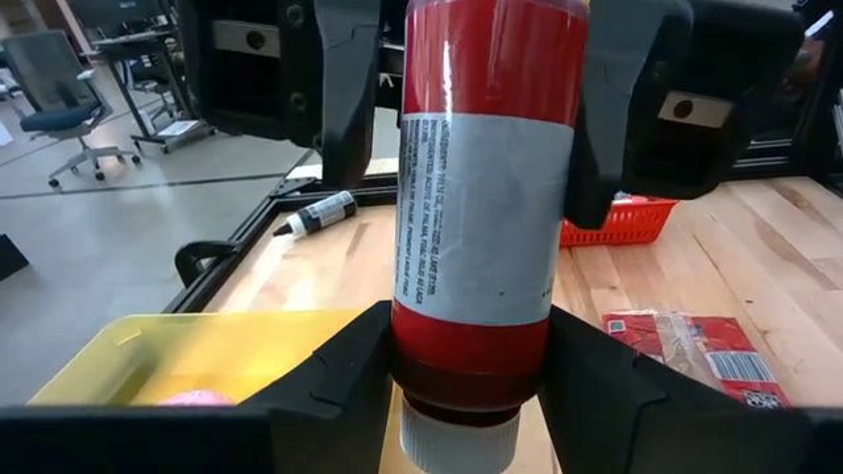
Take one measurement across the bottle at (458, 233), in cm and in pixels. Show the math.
Real size ≈ 3.1 cm
Edges: (397, 230), (557, 239)
Size in pixels = √((557 - 397)² + (239 - 230)²) = 160 px
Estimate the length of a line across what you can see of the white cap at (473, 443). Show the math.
Real size ≈ 2.4 cm
Edges: (400, 435), (514, 448)
Size in pixels = √((514 - 400)² + (448 - 435)²) = 115 px
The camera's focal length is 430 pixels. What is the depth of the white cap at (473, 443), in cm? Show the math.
Depth = focal length · real size / size in pixels = 430 · 2.4 / 115 = 9.0 cm
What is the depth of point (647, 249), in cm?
45.8
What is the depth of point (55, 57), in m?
3.39
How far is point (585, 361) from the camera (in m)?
0.07
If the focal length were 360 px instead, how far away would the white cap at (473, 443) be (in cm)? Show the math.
Depth = focal length · real size / size in pixels = 360 · 2.4 / 115 = 7.5 cm
